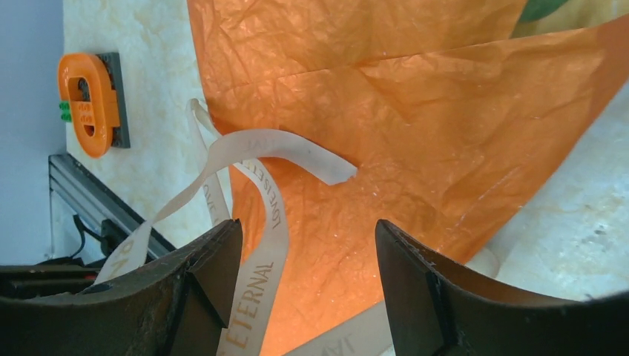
Looking at the image, is the grey plate seen at (123, 136) situated on the gripper's left or right?
Answer:
Pretty sure it's left.
How far should I advance the hand so its fingertips are level with the grey plate seen at (123, 136)? Use inches. No need to be exact.
Answer:
The grey plate seen at (123, 136) is 10 inches ahead.
